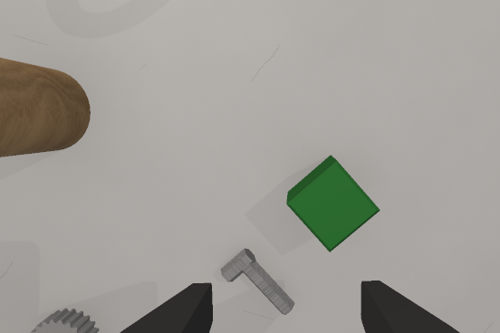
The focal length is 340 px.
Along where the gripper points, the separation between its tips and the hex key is 3.7 cm.
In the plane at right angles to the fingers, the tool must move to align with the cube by 1.8 cm right and 3.2 cm up.
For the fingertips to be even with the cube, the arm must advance 1.7 cm.
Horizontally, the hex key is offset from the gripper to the left.
